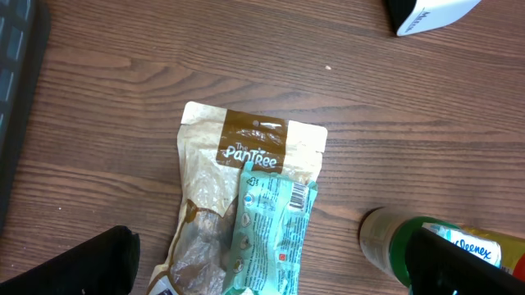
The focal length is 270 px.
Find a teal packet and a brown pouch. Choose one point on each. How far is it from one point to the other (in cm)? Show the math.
Teal packet: pixel (271, 233), depth ≈ 23.8 cm
Brown pouch: pixel (245, 152), depth ≈ 27.3 cm
Gap across the image ≈ 7.6 cm
Depth gap = 27.3 − 23.8 = 3.5 cm
Total distance = √(gap across the image² + depth gap²) = √(7.6² + 3.5²) = 8.4 cm
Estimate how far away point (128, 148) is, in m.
0.278
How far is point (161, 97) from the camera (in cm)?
28.6
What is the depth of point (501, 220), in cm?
32.0
